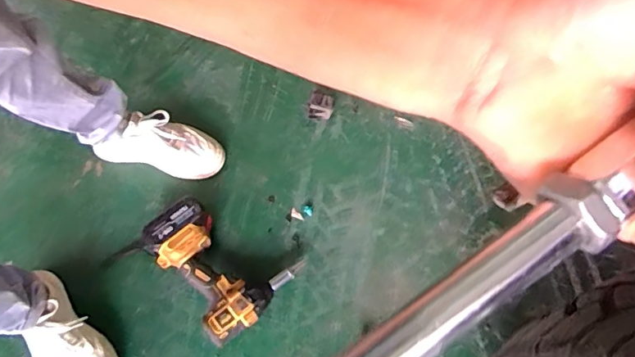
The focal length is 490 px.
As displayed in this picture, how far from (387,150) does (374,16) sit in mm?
867

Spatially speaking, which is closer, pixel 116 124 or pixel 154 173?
pixel 116 124

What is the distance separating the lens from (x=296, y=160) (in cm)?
100.5

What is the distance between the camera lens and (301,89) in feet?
3.534

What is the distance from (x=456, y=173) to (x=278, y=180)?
354mm

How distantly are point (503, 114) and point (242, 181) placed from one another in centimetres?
85.9

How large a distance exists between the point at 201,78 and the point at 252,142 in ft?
0.708

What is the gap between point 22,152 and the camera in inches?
40.51

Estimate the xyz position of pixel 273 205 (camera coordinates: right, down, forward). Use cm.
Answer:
(-8.7, 5.3, 95.7)

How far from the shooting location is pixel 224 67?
44.28 inches

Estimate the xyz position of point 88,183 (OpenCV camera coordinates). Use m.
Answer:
(-0.472, 0.009, 0.988)

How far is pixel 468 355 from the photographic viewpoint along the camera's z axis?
0.815 metres

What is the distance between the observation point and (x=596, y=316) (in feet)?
1.311

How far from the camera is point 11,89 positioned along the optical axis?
0.684 m

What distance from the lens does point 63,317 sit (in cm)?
76.9

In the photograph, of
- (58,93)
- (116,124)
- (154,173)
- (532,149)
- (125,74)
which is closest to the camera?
(532,149)

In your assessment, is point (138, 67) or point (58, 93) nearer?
point (58, 93)

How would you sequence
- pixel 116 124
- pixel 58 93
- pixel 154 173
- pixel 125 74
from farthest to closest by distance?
pixel 125 74 → pixel 154 173 → pixel 116 124 → pixel 58 93

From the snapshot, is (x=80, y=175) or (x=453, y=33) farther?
(x=80, y=175)

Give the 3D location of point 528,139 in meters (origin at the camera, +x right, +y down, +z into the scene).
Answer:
(0.062, -0.011, 0.148)

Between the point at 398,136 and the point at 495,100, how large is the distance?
35.18 inches

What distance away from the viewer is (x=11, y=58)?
633 millimetres

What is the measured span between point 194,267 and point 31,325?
0.864 feet
